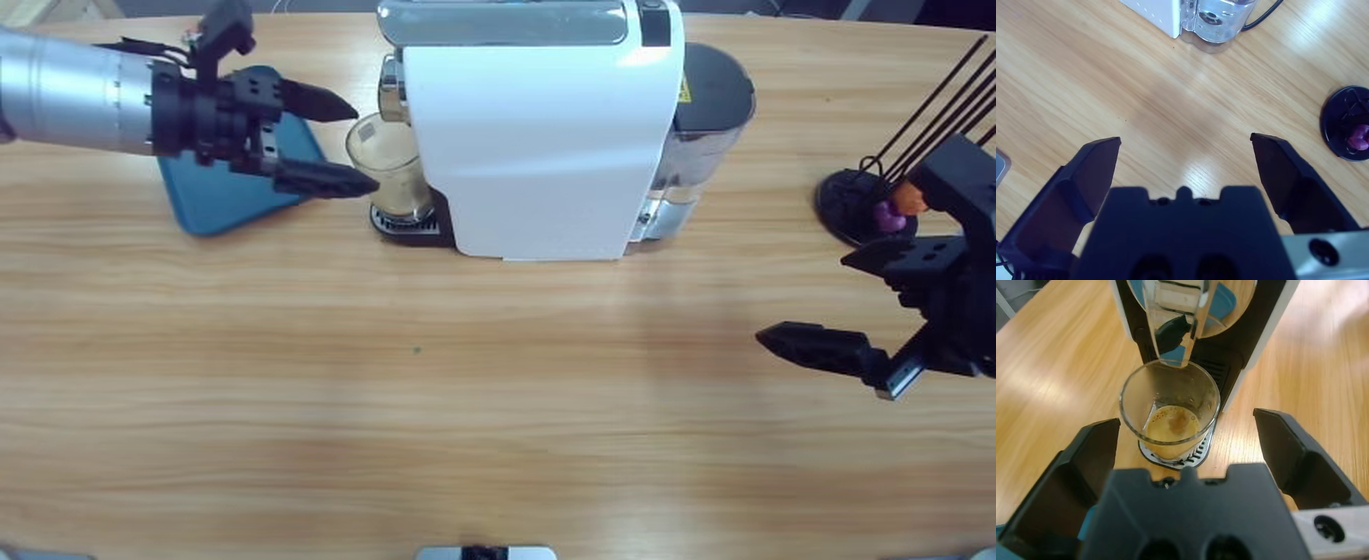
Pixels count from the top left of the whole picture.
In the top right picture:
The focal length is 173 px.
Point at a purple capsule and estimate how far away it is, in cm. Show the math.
Position in the image: (1357, 137)
Edges: (1357, 125), (1357, 150)
Span in pixels = 150 - 125 = 25 px
Actual span ≈ 3.2 cm
Depth = focal length * actual span / span in pixels = 173 * 3.2 / 25 = 22.1 cm
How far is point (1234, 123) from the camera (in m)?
0.247
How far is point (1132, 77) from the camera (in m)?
0.240
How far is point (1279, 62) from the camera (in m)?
0.249
